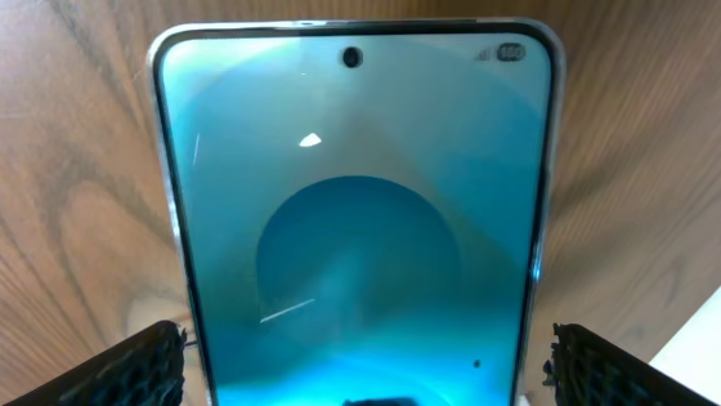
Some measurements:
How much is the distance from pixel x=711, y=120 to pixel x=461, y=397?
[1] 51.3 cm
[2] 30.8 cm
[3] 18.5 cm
[2] 30.8 cm
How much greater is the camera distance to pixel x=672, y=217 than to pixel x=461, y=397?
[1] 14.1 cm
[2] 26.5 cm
[2] 26.5 cm
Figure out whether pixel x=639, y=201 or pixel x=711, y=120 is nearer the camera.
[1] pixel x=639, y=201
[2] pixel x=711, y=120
[2] pixel x=711, y=120
